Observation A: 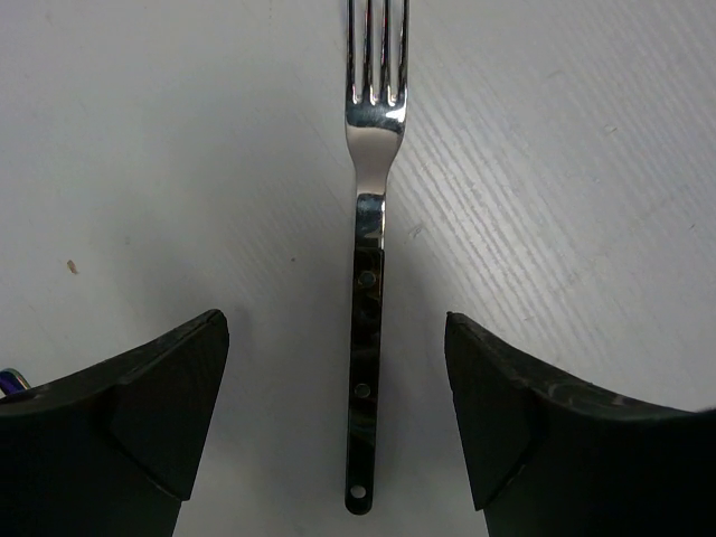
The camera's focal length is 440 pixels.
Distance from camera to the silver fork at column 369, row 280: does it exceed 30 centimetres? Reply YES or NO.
NO
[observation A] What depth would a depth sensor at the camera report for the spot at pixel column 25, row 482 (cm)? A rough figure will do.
About 6 centimetres
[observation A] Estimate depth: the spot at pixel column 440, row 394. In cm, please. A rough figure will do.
About 19 centimetres
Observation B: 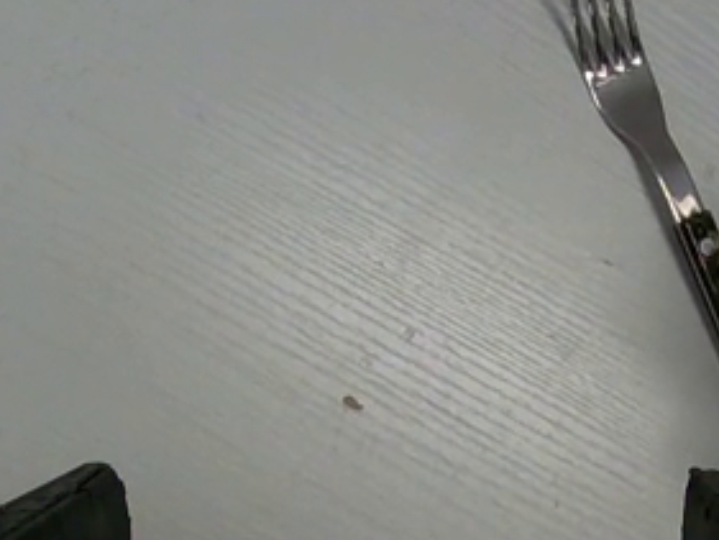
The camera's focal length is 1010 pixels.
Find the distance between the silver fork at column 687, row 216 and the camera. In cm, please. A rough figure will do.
About 35 centimetres
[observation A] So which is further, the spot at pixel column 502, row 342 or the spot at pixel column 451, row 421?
The spot at pixel column 451, row 421
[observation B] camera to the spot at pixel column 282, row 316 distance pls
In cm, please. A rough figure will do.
About 33 centimetres
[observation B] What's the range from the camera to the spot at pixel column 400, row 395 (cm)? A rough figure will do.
About 33 centimetres
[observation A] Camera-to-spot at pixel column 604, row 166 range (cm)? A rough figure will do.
About 17 centimetres
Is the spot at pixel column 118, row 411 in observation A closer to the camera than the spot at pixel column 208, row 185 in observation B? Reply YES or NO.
YES
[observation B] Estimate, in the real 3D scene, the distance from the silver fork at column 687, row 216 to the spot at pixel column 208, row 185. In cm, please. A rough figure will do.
About 16 centimetres
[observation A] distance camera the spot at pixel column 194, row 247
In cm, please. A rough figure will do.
About 19 centimetres
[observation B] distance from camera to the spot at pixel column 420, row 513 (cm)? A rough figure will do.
About 33 centimetres
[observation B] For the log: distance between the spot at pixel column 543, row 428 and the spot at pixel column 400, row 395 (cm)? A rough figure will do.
About 5 centimetres
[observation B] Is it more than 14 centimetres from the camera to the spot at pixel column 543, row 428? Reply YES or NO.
YES
